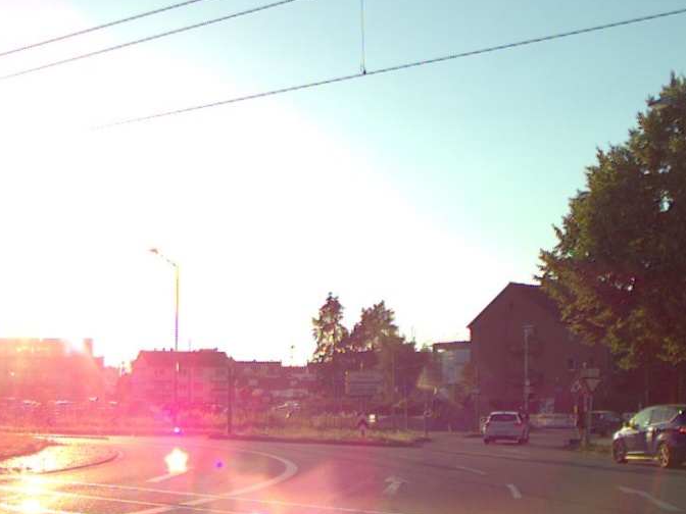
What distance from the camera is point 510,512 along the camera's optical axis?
1304 centimetres

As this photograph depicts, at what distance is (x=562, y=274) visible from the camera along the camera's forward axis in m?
36.9

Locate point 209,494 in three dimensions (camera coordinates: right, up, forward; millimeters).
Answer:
(-1837, -3149, 13675)

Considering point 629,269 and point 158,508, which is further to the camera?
point 629,269

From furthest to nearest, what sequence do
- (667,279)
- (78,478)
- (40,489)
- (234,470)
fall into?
(667,279)
(234,470)
(78,478)
(40,489)

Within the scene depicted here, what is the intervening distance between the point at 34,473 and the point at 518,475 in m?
9.00

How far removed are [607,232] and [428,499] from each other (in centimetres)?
2277

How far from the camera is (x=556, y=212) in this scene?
38.4m

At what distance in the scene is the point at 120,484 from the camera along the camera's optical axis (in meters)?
14.4

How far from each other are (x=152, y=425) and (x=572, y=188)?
2885 cm

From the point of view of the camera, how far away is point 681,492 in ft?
55.4

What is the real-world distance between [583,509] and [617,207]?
78.8ft

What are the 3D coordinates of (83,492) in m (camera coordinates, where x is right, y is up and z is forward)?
(-3.56, -3.09, 13.27)

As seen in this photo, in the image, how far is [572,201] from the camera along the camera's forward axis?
36951mm

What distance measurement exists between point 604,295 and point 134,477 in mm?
23543

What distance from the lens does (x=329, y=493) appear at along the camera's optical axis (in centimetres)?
1445

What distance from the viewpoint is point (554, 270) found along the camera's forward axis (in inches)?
1500

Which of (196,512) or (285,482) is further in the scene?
(285,482)

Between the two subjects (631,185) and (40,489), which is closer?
(40,489)

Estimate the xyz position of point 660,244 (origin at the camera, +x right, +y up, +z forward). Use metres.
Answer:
(9.68, 0.24, 34.37)

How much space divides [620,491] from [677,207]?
2002cm

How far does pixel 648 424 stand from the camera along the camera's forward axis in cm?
2810

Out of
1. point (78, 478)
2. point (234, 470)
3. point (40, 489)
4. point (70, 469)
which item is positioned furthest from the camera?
point (234, 470)
